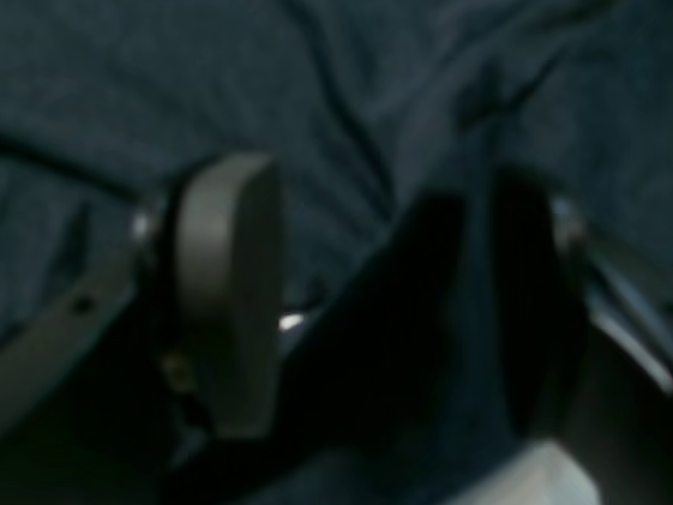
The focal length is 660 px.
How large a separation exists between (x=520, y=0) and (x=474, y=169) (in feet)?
0.190

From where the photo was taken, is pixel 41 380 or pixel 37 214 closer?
pixel 41 380

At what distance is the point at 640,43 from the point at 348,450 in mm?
128

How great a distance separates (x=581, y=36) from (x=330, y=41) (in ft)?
0.221

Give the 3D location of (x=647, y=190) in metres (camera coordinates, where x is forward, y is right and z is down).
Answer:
(0.155, 0.076, -0.015)

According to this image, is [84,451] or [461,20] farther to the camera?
[461,20]

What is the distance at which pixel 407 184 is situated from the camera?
15.8cm

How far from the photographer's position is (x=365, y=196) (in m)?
0.163

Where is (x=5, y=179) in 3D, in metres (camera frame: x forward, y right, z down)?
(0.179, -0.086, -0.019)

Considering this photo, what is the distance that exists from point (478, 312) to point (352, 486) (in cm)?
4.4

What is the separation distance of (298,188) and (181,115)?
1.59 inches

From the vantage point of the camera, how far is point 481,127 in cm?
16.3

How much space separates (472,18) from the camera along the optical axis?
7.03 inches

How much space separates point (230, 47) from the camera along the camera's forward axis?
187 millimetres

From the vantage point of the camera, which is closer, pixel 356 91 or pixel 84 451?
pixel 84 451

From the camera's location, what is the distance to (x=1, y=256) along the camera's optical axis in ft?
0.558

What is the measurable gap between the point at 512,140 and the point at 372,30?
0.052 meters

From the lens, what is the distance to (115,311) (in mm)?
81

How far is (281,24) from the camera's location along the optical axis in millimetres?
188

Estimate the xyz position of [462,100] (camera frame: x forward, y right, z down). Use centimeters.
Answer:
(16.5, 3.2, -3.9)

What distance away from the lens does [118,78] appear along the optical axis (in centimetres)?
18.7
